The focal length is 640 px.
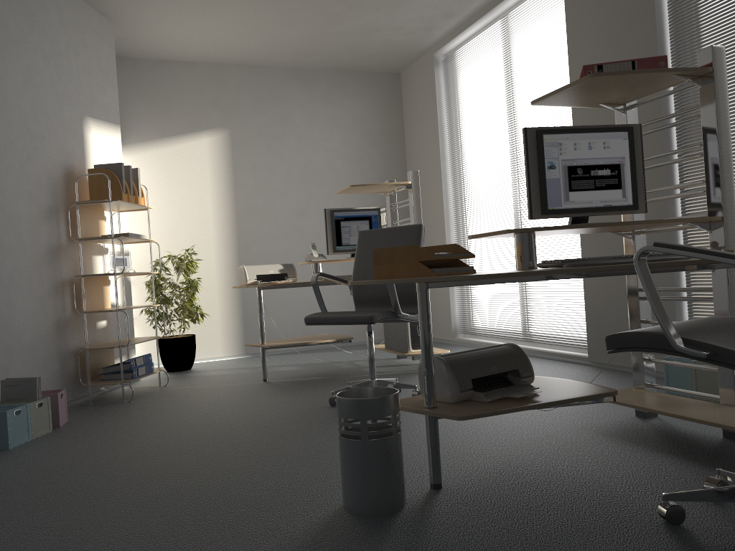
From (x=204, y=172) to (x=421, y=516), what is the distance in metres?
5.08

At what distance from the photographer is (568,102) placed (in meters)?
2.84

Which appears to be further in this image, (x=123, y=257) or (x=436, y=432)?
(x=123, y=257)

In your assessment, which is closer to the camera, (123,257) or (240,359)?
(123,257)

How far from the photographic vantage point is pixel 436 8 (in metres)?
5.47

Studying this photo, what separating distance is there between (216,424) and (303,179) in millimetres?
3759

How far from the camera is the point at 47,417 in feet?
11.6

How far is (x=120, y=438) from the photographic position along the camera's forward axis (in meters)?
3.27

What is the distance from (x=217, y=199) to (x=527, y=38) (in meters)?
3.27

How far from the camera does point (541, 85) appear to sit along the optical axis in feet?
16.9

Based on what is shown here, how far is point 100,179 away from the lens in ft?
14.8

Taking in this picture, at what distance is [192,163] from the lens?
249 inches

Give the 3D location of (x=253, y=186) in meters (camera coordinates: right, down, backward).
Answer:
(-1.17, -0.91, -6.53)

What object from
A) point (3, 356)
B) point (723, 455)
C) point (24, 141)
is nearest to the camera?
point (723, 455)

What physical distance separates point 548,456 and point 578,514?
0.59m

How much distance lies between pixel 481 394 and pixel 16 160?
3.29 m

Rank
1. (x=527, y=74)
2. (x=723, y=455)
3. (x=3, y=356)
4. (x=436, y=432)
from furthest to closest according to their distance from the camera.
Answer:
(x=527, y=74)
(x=3, y=356)
(x=723, y=455)
(x=436, y=432)

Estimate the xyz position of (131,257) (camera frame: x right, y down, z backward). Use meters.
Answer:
(-2.26, -0.18, -6.10)

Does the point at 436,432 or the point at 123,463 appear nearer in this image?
the point at 436,432

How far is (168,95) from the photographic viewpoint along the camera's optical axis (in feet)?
20.5

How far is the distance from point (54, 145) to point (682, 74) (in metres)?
3.86

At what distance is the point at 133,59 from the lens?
20.2 ft

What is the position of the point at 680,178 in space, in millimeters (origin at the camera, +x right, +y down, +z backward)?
(1870, -580, -3798)
